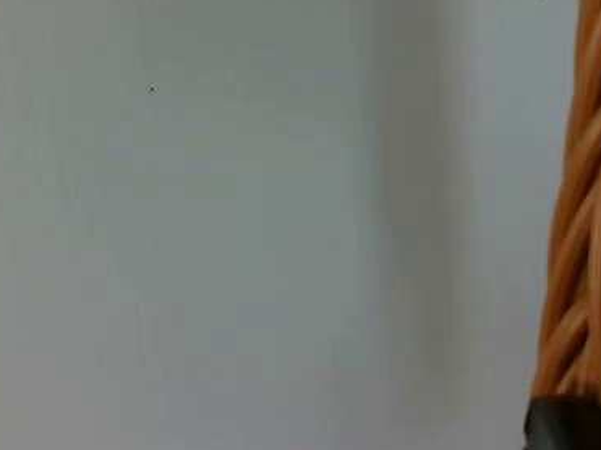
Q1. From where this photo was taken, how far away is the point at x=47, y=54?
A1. ~26.5 centimetres

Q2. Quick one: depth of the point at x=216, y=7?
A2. ~28.3 centimetres

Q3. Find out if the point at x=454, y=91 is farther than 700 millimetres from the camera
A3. Nope

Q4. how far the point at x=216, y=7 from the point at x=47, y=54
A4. ~5.0 centimetres

